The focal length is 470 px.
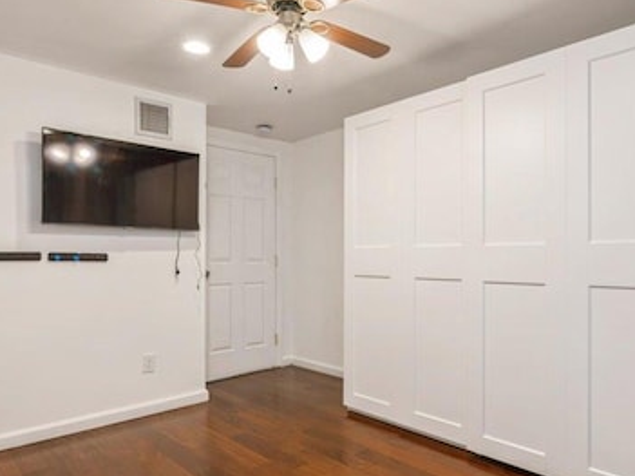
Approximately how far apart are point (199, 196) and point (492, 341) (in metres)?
2.55

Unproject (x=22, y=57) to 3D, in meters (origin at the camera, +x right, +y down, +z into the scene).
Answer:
(-1.88, -1.15, 3.17)

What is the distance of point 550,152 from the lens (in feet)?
7.98

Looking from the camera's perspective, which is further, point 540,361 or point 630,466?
point 540,361

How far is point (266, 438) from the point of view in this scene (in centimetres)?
308

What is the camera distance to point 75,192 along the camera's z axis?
325cm

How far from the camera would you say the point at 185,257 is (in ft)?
12.8

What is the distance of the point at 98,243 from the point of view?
345cm

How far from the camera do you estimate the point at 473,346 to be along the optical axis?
275cm

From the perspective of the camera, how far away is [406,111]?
322 centimetres

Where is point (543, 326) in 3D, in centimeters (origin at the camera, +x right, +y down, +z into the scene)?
(121, 48, 243)

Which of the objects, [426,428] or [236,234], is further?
[236,234]

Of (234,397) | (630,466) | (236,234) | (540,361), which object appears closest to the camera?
(630,466)

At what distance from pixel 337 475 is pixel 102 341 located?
6.41 feet

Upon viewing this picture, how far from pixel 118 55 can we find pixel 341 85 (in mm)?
1516

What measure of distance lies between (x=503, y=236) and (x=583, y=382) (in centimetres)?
86

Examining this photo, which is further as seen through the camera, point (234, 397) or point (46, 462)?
point (234, 397)

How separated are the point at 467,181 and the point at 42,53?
9.10 ft

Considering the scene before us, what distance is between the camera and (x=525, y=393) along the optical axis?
249 centimetres

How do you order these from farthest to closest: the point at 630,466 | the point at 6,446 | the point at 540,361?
the point at 6,446 > the point at 540,361 > the point at 630,466

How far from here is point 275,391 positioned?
165 inches

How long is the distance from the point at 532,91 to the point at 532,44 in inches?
19.3

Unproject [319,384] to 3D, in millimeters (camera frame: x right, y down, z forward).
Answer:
(29, 1408, 4421)
